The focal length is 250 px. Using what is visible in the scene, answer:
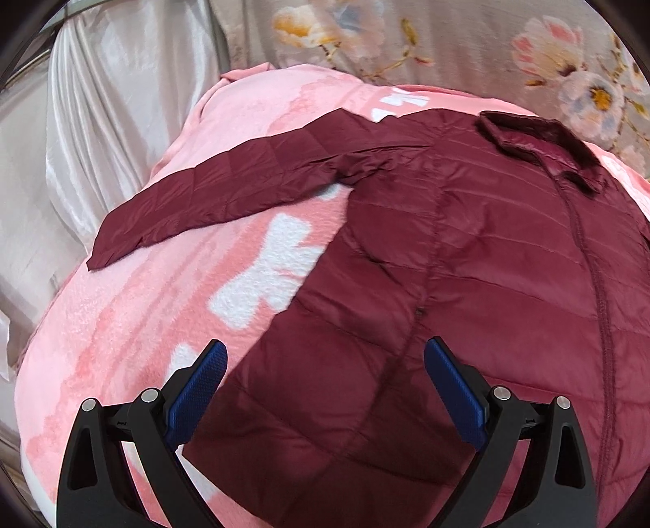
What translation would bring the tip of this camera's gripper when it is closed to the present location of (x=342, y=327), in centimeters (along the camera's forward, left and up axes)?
(1.0, -0.9, 0.3)

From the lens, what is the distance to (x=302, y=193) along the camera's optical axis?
23.1cm

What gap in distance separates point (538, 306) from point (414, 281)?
0.305 ft

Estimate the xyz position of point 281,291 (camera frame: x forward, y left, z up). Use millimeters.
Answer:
(178, 32, -14)

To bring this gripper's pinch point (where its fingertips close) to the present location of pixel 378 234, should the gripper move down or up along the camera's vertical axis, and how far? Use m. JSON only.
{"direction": "up", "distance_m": 0.062}

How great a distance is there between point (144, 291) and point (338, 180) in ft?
0.741

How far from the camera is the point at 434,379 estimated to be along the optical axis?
0.315 feet

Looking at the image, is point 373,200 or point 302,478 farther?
point 373,200

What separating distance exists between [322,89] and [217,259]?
0.374m

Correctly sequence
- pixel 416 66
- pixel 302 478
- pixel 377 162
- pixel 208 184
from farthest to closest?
pixel 416 66, pixel 208 184, pixel 377 162, pixel 302 478

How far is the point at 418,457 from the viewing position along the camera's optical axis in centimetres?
8.5

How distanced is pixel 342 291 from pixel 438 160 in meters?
0.199

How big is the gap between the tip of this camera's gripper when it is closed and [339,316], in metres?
0.018

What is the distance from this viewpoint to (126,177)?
33.4 cm

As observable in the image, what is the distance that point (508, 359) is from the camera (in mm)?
106

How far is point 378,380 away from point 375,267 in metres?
0.076

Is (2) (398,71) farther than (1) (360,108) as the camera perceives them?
Yes

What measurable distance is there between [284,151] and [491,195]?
0.797ft

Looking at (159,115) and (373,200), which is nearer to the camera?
(373,200)

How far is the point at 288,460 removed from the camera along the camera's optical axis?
3.54 inches

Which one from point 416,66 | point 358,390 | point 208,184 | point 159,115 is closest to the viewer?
point 358,390

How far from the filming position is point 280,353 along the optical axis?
0.131 m

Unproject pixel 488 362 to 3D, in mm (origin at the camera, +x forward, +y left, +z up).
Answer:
(109, -88, -49)

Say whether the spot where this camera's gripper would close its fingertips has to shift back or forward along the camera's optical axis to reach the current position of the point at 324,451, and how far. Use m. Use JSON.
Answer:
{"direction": "back", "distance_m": 0.038}

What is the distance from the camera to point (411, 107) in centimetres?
36.9

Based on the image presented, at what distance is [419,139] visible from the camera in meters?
0.270

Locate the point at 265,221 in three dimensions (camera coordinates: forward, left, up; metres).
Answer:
(0.227, 0.057, 0.046)
